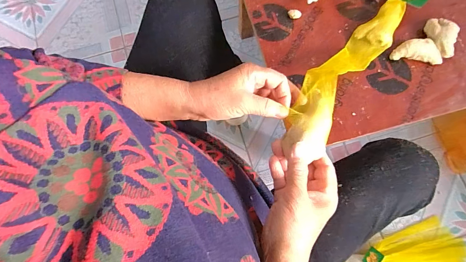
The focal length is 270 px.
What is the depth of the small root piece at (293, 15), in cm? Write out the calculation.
Opposite edges: (287, 13), (301, 13)
Actual size: about 2.4 cm
Size in the image = 301 - 287 = 14 px
Distance = focal length * actual size / size in the image = 270 * 2.4 / 14 = 46.3 cm
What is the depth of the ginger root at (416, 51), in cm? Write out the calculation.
Opposite edges: (389, 54), (442, 60)
Actual size: about 8.3 cm
Size in the image = sqrt((442 - 389)^2 + (60 - 54)^2) = 53 px
Distance = focal length * actual size / size in the image = 270 * 8.3 / 53 = 42.3 cm
